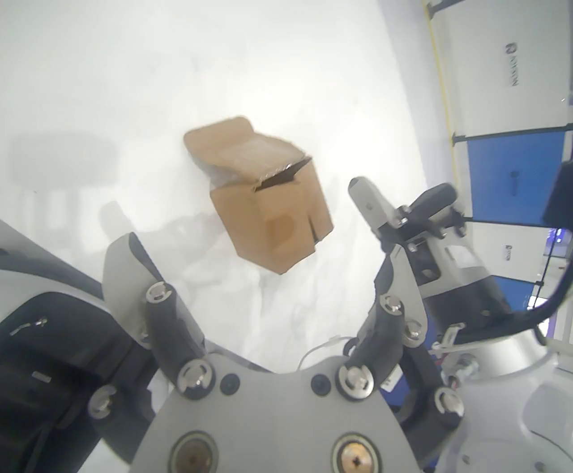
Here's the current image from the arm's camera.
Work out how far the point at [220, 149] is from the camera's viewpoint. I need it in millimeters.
It's 201mm away.
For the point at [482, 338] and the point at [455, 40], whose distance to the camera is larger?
the point at [455, 40]
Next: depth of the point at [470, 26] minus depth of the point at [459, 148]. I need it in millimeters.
About -900mm.
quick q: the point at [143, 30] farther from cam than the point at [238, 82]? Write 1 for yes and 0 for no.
0
